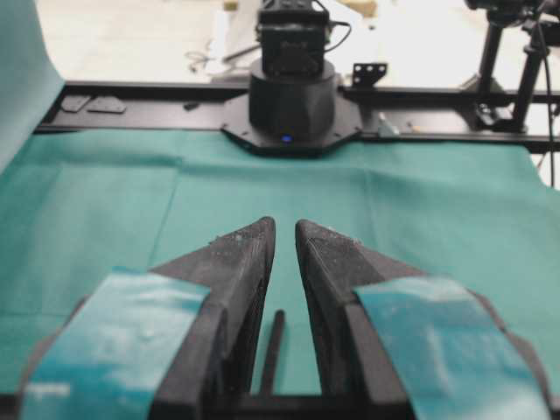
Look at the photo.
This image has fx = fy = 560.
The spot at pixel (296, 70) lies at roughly 68.4cm from the camera.
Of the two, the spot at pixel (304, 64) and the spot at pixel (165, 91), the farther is the spot at pixel (165, 91).
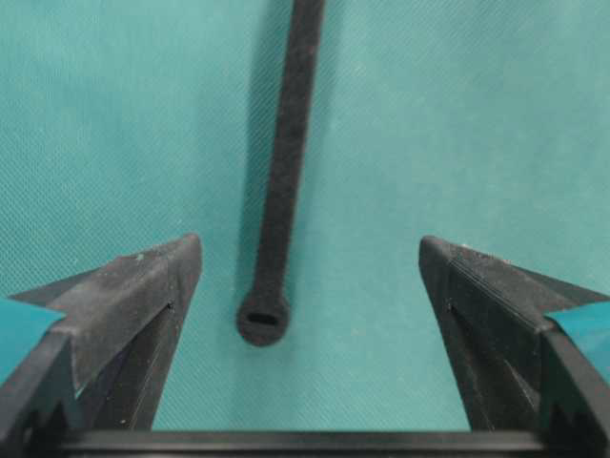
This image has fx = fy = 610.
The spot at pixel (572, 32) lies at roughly 18.6cm from the camera.
